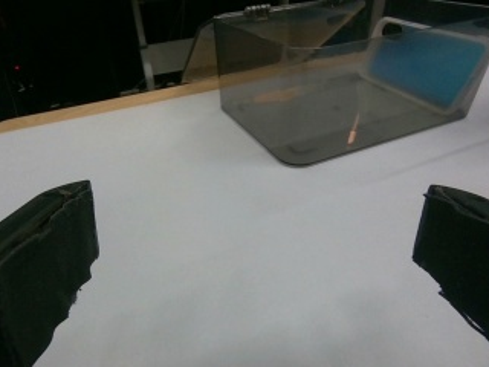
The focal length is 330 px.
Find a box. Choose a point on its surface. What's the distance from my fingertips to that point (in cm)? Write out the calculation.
Where the fingertips would meet: at (253, 205), depth ~ 11.4 cm
Box: at (352, 72), depth ~ 24.7 cm
Forward = object depth - fingertip depth = 24.7 - 11.4 = 13.3 cm
Right of the fingertips ~ 8.6 cm
Down from the fingertips ~ -9.1 cm
Straight-line distance = sqrt(forward**2 + right**2 + down**2) = sqrt(13.3**2 + 8.6**2 + (-9.1)**2) = 18.3 cm
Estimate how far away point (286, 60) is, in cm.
23.9
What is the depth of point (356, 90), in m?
0.259
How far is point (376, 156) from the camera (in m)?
0.292
